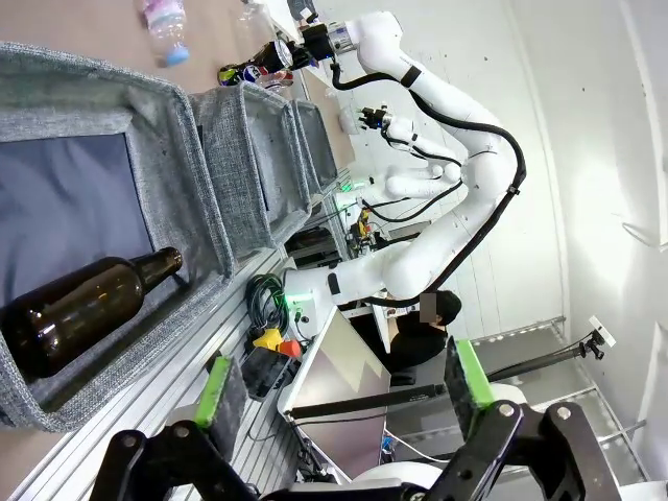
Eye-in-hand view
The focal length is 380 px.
1. For point (579,423) and point (98,20), which is farther from the camera? Answer in a sentence.
Point (98,20), it's more distant.
2. Could you estimate how far point (540,321) is from the camera? Tell me briefly.
Estimated at 3.55m.
3. please estimate depth for point (552,429)
Answer in a sentence.
The camera is 0.08m from point (552,429).
4. Point (622,104) is how far from the camera? Answer in a sentence.
It's about 1.64m away.
